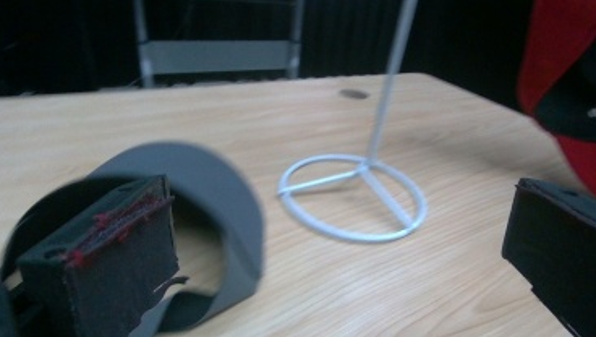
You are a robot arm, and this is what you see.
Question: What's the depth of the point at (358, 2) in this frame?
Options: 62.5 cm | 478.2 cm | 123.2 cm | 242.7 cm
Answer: 242.7 cm

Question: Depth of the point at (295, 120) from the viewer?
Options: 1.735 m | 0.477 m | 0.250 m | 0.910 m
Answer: 0.477 m

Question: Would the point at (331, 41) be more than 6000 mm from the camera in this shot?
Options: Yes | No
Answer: No

